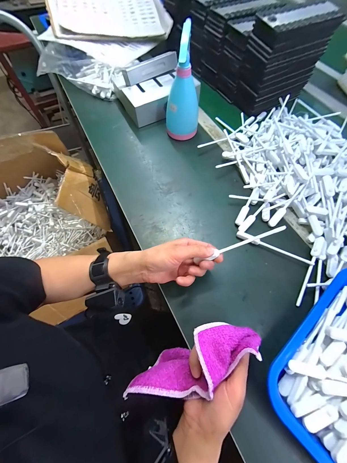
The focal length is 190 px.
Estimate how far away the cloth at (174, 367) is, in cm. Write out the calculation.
Opposite edges: (125, 398), (224, 322)
True size: about 17.3 cm
Apparent size = sqrt((224 - 125)^2 + (398 - 322)^2) = 125 px
Depth = focal length * true size / apparent size = 190 * 17.3 / 125 = 26.3 cm
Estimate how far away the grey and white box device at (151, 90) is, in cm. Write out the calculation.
Opposite edges: (146, 60), (146, 126)
True size: about 18.5 cm
Apparent size = 126 - 60 = 66 px
Depth = focal length * true size / apparent size = 190 * 18.5 / 66 = 53.3 cm
